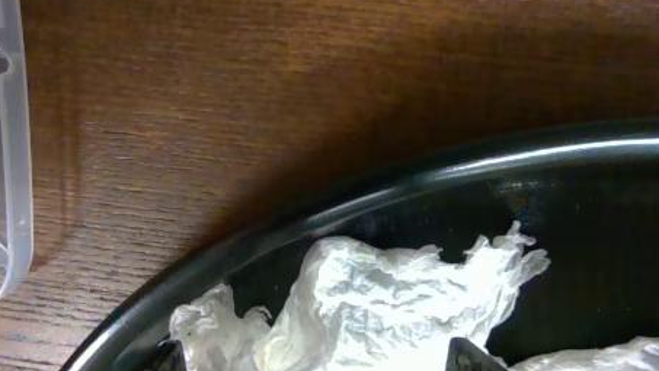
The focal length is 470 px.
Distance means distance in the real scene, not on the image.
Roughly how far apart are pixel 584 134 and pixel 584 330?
5.6 centimetres

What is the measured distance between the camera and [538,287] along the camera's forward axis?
4.66 inches

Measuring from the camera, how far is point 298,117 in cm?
12.0

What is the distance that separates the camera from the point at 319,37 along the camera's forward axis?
4.54 inches

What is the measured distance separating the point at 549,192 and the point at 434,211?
27mm

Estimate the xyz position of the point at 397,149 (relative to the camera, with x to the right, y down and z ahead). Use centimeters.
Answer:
(1.7, -0.9, 11.9)

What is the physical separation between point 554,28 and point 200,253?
97 millimetres

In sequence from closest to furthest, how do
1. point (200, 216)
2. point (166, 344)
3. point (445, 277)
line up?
point (166, 344) → point (445, 277) → point (200, 216)

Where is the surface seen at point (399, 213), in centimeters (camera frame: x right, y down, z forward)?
(1.7, 0.7, 11.6)

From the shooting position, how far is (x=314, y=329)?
11.0 cm

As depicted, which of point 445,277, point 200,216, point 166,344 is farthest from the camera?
point 200,216

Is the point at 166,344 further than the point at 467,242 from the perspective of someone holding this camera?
No

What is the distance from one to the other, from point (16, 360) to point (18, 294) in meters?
0.024

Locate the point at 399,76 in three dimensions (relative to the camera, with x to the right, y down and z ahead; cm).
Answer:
(1.7, -2.6, 11.5)

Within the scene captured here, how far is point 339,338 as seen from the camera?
108mm

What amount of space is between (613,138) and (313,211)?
6.2 centimetres

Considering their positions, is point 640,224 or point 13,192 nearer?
point 640,224

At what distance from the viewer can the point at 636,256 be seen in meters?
0.114

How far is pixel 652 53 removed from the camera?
0.108 m

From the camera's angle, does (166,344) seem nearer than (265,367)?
Yes

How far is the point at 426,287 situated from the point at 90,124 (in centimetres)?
9.7

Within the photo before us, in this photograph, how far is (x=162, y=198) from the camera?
0.129 meters

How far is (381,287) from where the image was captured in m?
0.109
